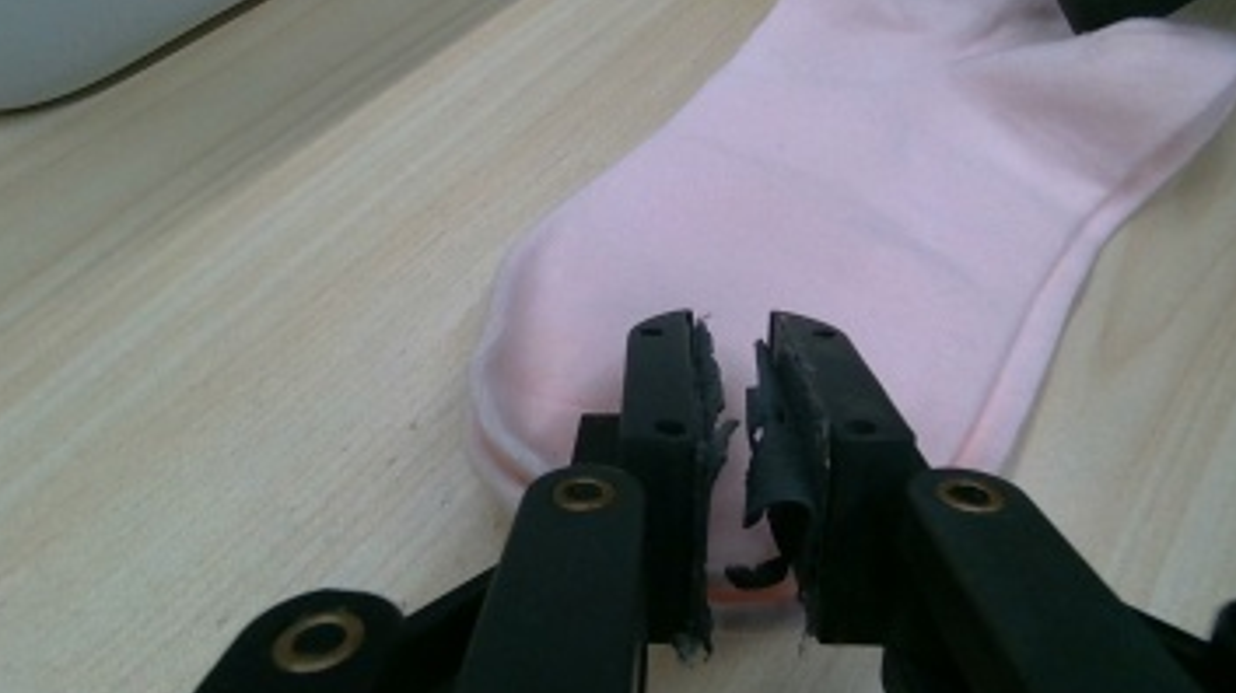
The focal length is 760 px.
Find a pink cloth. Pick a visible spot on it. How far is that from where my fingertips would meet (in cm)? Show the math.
Where the fingertips would meet: pixel (730, 390), depth ≈ 11.4 cm
Pink cloth: pixel (898, 173), depth ≈ 15.7 cm
Ahead = object depth - fingertip depth = 15.7 - 11.4 = 4.3 cm
Right of the fingertips ≈ 3.9 cm
Down from the fingertips ≈ -4.2 cm
Total distance = √(ahead² + right² + down²) = √(4.3² + 3.9² + (-4.2)²) = 7.2 cm
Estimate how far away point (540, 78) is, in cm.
17.1
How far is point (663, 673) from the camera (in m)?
0.110
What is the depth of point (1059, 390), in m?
0.140
